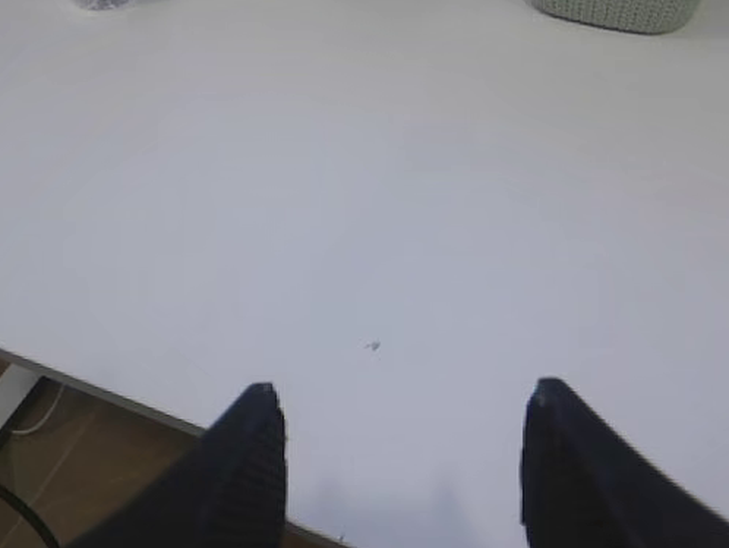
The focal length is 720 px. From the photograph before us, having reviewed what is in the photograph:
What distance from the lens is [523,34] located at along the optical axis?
1.749 ft

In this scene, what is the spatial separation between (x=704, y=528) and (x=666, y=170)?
0.407 metres

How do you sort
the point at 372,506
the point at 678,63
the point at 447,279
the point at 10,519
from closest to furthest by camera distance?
the point at 372,506, the point at 447,279, the point at 678,63, the point at 10,519

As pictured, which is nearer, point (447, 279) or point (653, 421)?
point (653, 421)

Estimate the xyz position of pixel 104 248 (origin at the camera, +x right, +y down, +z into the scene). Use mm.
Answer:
(-153, -15, 436)

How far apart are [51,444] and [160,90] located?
894 mm

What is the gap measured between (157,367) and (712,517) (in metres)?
0.341

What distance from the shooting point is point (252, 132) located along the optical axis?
1.597ft

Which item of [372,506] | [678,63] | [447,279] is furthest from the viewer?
[678,63]

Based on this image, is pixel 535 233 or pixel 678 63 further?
pixel 678 63

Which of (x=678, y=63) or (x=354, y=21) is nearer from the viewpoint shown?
(x=678, y=63)

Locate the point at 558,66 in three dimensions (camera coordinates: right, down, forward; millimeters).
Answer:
(140, -150, 508)

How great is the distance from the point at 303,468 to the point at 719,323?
8.97 inches

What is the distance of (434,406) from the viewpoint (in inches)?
14.14

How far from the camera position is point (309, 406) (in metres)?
0.365

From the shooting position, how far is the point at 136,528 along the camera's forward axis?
78 mm

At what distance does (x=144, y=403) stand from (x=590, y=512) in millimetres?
322

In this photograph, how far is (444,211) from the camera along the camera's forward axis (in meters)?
0.434

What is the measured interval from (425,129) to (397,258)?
11.0 cm

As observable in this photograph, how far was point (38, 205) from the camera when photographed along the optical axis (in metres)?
0.460

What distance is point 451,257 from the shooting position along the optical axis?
0.413m

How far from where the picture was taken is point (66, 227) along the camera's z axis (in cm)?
44.8

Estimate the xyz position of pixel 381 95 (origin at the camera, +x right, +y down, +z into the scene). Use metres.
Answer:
(0.012, -0.125, 0.501)
